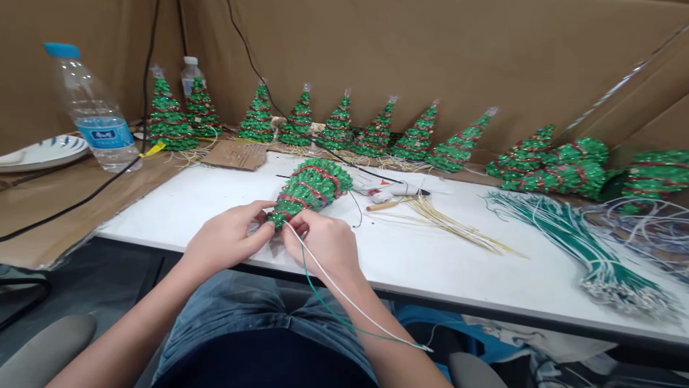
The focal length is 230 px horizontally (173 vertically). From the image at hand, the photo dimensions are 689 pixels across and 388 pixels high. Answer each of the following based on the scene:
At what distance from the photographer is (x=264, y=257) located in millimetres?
257

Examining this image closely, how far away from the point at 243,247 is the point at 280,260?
0.183 feet

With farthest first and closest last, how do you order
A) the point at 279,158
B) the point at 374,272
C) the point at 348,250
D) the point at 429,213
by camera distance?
the point at 279,158, the point at 429,213, the point at 374,272, the point at 348,250

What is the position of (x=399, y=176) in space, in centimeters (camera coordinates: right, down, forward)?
(11.4, -5.1, 56.2)

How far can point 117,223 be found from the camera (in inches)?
9.38

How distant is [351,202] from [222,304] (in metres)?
0.339

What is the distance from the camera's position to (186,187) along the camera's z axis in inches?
13.43

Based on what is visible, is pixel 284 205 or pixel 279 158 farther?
pixel 279 158

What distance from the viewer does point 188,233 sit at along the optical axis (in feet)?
0.855

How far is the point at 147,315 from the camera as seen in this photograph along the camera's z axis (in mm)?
173

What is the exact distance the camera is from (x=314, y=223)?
0.796 feet

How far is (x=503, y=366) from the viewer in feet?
2.716

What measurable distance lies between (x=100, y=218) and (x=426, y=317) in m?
0.757

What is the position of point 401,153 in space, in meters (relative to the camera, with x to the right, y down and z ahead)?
(0.144, -0.143, 0.690)

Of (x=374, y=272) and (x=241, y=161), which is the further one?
(x=241, y=161)

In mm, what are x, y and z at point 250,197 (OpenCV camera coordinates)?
(-158, 7, 365)

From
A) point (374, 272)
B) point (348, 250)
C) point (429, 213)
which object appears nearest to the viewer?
point (348, 250)

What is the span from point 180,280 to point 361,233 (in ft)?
0.804

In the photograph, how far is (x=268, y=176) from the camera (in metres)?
0.444

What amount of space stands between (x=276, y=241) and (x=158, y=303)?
0.149 meters

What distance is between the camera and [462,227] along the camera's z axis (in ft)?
1.365

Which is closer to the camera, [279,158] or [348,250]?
[348,250]

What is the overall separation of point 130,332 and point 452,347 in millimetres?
1189
